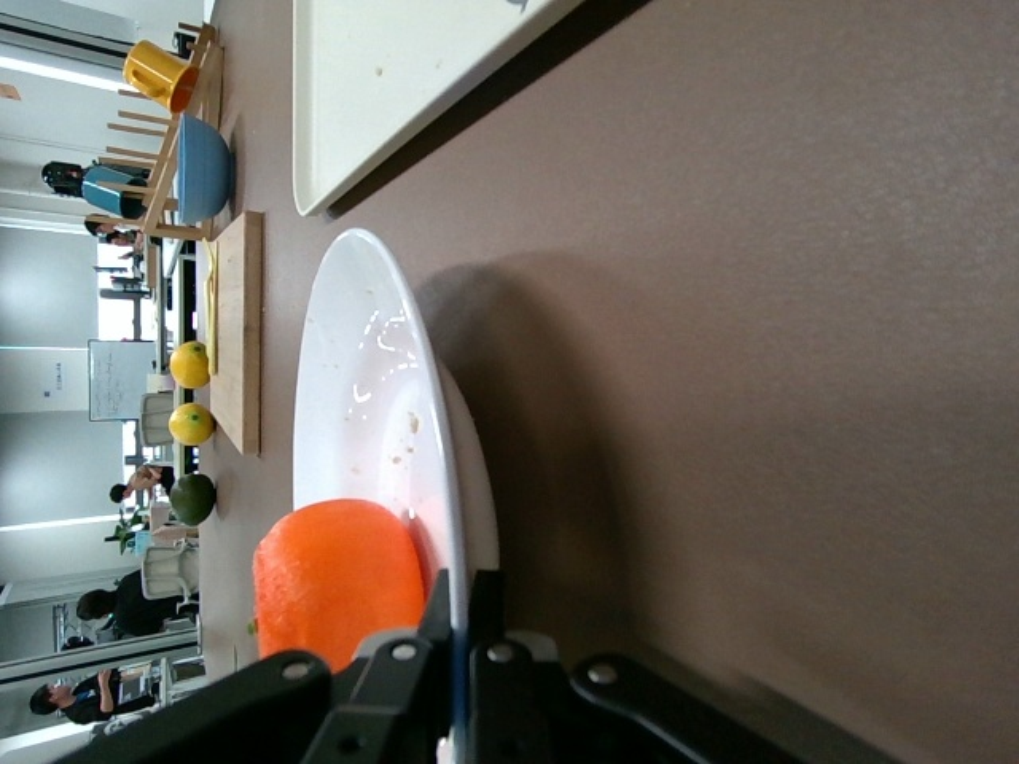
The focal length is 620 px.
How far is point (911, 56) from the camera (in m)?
0.10
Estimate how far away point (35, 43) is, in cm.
108.5
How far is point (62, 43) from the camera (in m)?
1.09
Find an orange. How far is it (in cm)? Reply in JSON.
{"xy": [335, 581], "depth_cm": 18.2}
